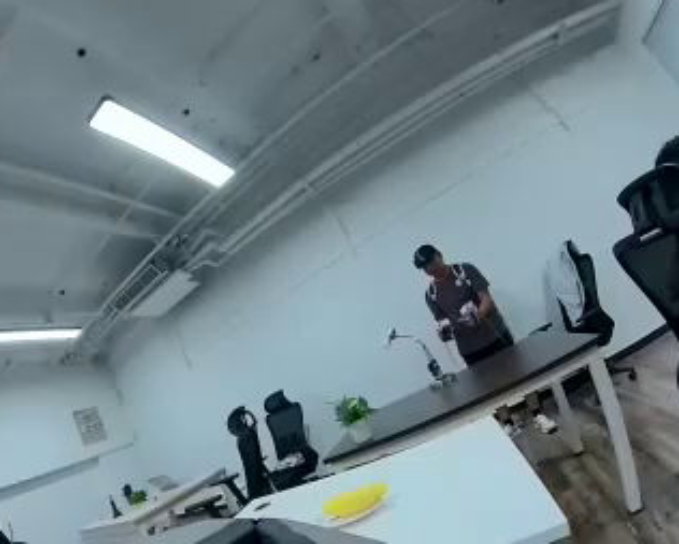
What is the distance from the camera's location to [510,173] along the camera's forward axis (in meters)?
3.099

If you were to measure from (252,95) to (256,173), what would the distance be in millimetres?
757

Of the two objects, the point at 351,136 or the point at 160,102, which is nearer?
the point at 160,102

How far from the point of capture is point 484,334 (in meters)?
2.357

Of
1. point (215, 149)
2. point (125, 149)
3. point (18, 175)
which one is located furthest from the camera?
point (215, 149)

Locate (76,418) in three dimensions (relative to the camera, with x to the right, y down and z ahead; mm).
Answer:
(-3938, 2031, 3489)

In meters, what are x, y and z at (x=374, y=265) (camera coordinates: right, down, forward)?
(0.355, -0.068, 3.405)

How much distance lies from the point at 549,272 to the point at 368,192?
5.986 feet

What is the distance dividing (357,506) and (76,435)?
16.599 ft

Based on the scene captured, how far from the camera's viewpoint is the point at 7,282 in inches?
98.54

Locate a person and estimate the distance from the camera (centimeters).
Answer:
[452, 299], 249.1 centimeters

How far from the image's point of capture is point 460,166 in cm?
325.7

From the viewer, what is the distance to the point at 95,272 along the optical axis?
3.349m

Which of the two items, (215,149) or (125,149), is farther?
(215,149)

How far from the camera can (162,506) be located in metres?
1.592

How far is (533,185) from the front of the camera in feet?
9.872

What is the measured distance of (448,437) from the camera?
0.854 metres

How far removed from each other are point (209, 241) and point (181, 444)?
296.4 centimetres
